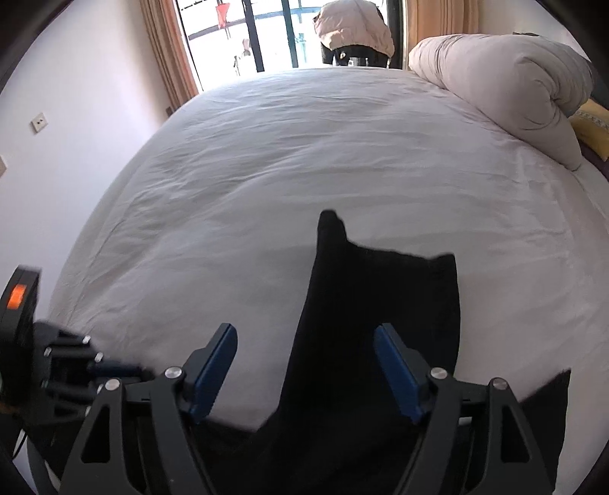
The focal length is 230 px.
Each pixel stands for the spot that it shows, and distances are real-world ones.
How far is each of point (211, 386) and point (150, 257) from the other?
9.78 inches

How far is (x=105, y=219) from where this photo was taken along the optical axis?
0.338 metres

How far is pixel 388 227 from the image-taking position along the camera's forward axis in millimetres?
260

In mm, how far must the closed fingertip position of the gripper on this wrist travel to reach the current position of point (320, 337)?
58

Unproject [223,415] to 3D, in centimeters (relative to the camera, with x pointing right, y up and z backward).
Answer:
(-6.6, -12.8, -15.9)

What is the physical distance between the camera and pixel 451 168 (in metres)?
0.330

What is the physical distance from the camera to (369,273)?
214 mm

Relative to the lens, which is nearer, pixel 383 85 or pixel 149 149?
pixel 149 149

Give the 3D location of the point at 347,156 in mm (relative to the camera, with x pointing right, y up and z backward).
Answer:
(72, 173, -350)

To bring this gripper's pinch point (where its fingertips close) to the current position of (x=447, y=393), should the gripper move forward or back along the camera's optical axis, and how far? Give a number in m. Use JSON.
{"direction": "back", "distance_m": 0.068}

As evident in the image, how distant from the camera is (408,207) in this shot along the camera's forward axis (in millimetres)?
277

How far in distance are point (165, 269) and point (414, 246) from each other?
0.290m

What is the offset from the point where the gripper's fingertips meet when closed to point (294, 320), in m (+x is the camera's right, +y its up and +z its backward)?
(-0.009, -0.015, -0.078)

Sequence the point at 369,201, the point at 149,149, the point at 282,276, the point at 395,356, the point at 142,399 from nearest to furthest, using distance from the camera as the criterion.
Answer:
the point at 142,399
the point at 395,356
the point at 282,276
the point at 369,201
the point at 149,149

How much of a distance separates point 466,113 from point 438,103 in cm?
10.3

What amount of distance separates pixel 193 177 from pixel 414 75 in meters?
1.228

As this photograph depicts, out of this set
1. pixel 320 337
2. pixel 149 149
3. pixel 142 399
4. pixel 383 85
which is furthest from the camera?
pixel 383 85

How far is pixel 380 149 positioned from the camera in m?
0.362

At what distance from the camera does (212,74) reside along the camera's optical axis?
1.736m

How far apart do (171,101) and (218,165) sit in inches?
75.88

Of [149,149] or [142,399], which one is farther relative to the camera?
[149,149]

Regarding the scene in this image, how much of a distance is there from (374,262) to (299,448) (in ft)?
0.582

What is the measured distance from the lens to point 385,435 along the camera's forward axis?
0.136 meters

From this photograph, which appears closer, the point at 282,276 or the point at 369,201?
the point at 282,276

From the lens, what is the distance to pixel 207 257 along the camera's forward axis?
0.829 ft

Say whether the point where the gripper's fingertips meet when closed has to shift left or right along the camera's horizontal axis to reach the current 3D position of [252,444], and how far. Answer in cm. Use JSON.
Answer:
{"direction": "left", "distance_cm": 4.0}

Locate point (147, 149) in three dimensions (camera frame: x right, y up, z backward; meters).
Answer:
(-0.432, 0.316, -0.493)
